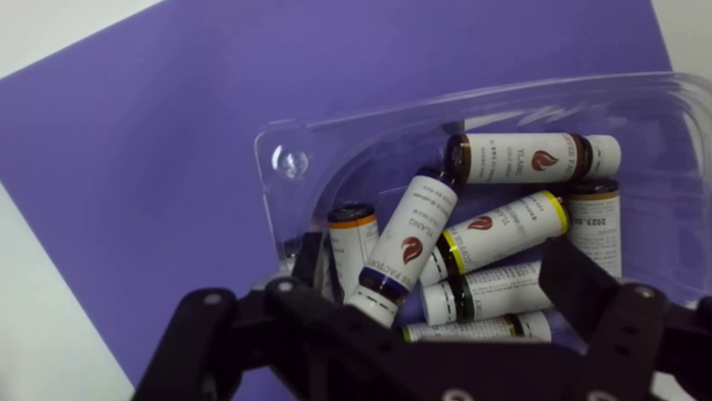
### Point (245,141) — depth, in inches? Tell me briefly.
Relative to the camera, point (245,141) sits at a depth of 7.9 in.

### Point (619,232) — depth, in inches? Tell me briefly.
Relative to the camera, point (619,232) sits at a depth of 7.8 in.

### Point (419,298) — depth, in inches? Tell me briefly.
Relative to the camera, point (419,298) sits at a depth of 8.3 in.

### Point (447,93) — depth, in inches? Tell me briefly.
Relative to the camera, point (447,93) sits at a depth of 8.0 in.

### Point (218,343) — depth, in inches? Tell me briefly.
Relative to the camera, point (218,343) sits at a depth of 3.7 in.

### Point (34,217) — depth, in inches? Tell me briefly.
Relative to the camera, point (34,217) sits at a depth of 7.9 in.

